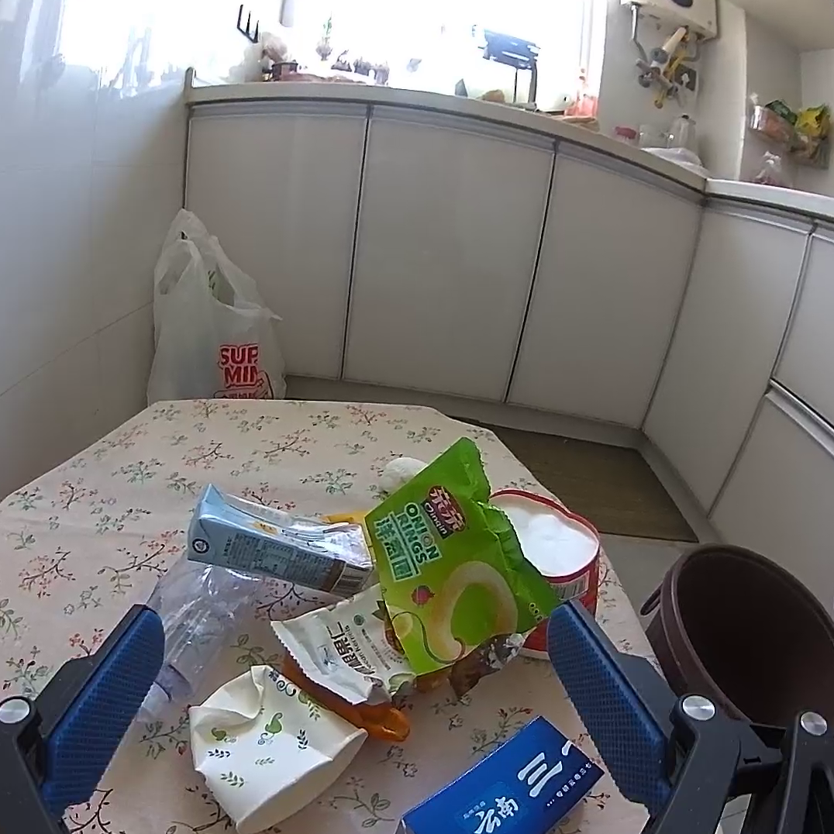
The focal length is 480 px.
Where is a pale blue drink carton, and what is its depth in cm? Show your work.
Position in the image: (273, 550)
Edge pixels: (190, 519), (373, 569)
Span in the image = √((373 - 190)² + (569 - 519)²) = 190 px
Physical span ≈ 12.1 cm
Distance from the camera = focal length · physical span / span in the image = 480 · 12.1 / 190 = 30.6 cm
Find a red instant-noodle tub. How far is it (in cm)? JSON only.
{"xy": [567, 562], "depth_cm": 27.7}
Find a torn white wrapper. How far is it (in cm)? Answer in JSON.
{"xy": [342, 647], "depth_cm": 27.6}
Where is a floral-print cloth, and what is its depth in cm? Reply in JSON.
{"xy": [71, 523], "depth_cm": 38.1}
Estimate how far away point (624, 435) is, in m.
1.144
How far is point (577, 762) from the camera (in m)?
0.207
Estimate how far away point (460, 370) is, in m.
1.089
